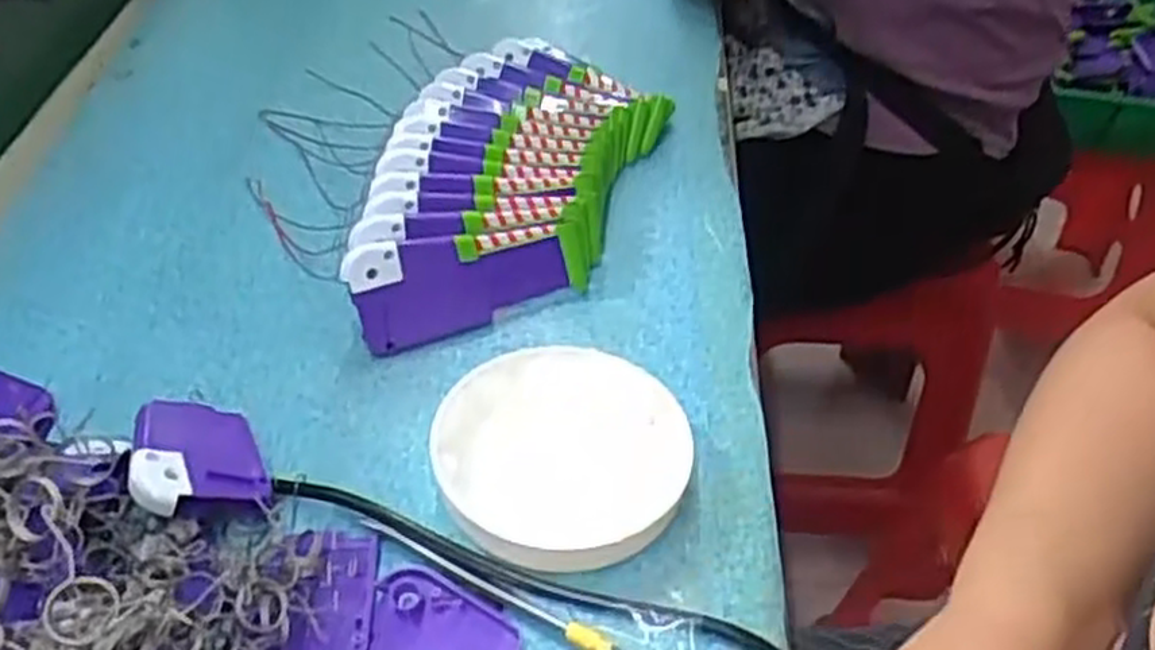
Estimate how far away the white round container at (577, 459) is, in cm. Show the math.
Edges: (429, 459), (694, 459)
Physical size ≈ 11.5 cm
Apparent size = 694 − 429 = 265 px
Focal length ≈ 980 px
Distance = focal length × physical size ÷ apparent size = 980 × 11.5 ÷ 265 = 42.5 cm
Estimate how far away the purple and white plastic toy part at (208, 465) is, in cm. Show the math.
Edges: (127, 478), (270, 478)
Physical size ≈ 5.9 cm
Apparent size = 270 − 127 = 143 px
Distance = focal length × physical size ÷ apparent size = 980 × 5.9 ÷ 143 = 40.4 cm
